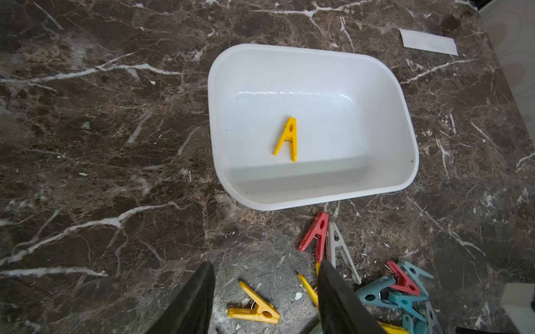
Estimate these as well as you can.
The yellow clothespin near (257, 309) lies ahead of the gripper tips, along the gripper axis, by 0.05 m.
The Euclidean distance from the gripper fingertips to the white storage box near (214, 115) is 0.13 m.
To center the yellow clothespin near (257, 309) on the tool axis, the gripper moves 0.01 m to the left and 0.13 m down.
